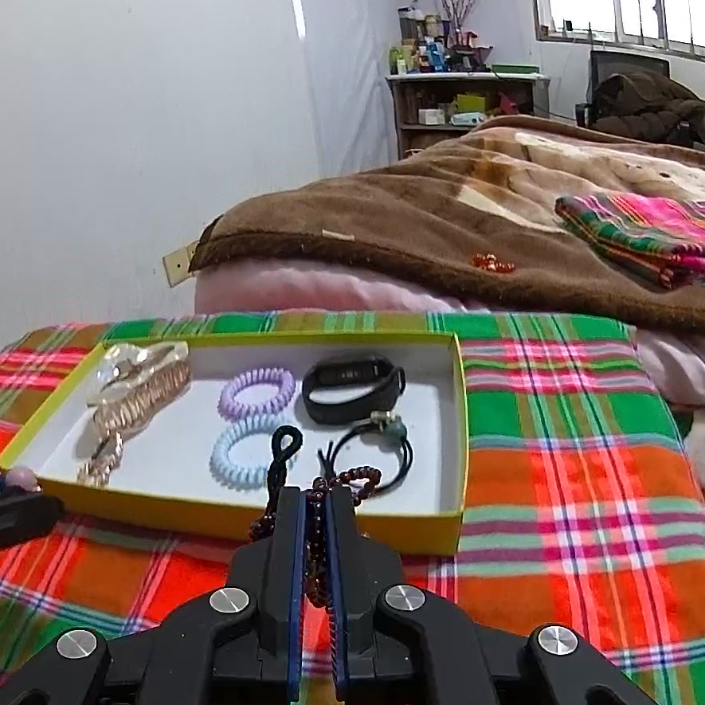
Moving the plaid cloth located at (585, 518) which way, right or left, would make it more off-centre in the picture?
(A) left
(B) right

B

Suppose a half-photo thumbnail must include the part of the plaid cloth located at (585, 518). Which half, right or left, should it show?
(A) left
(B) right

B

